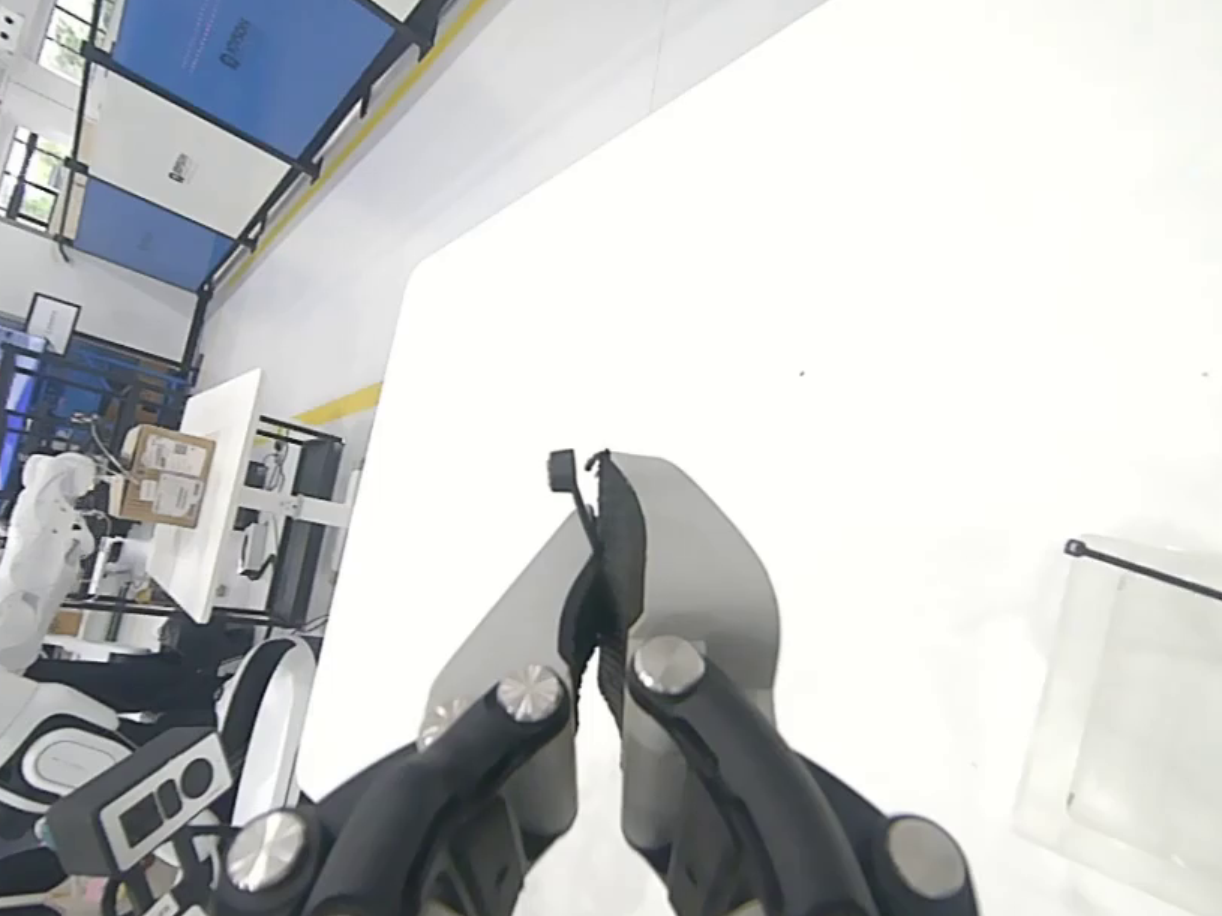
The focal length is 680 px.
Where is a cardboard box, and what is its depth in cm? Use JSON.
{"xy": [171, 465], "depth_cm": 161.4}
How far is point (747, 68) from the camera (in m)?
0.422
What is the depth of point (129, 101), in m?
3.502
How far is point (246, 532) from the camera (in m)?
3.221
